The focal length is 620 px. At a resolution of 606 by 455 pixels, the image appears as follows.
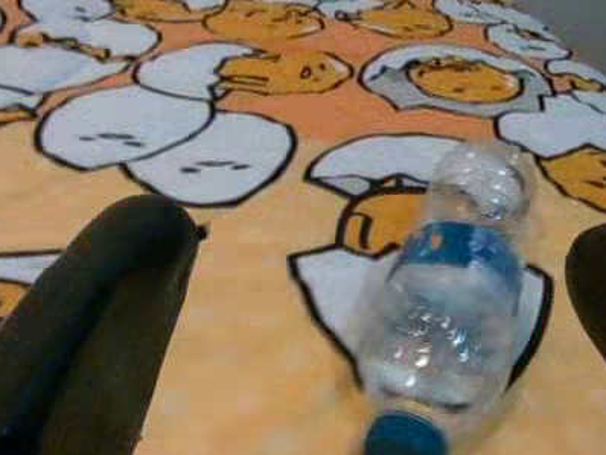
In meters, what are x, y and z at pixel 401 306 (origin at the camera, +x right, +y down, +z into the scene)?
(0.042, 0.034, 0.265)

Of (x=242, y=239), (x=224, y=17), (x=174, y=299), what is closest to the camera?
(x=174, y=299)

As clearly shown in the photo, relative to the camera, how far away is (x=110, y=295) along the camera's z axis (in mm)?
74

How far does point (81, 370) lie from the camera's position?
0.216 feet

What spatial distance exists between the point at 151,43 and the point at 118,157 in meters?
0.248

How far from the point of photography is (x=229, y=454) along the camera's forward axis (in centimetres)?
23.6

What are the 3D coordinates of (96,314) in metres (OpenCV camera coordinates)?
(-0.023, 0.009, 0.070)

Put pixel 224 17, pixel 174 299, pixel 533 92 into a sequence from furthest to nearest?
pixel 224 17, pixel 533 92, pixel 174 299

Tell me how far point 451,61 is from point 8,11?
47.2 centimetres

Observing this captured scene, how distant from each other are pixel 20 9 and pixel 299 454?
0.611 metres

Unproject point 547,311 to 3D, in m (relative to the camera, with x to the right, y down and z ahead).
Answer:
(0.123, 0.042, 0.309)

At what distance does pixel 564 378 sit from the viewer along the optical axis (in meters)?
0.273

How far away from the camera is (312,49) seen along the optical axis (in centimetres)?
63.9

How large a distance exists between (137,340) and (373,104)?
0.466 m

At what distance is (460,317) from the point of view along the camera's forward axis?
0.253m

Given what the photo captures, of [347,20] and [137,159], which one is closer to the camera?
[137,159]

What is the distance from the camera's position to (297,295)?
1.013 ft

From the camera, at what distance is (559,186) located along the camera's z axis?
1.377 ft

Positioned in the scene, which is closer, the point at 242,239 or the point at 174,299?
the point at 174,299

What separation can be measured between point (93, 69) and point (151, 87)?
0.213ft

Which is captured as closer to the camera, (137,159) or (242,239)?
(242,239)

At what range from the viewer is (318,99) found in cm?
52.6
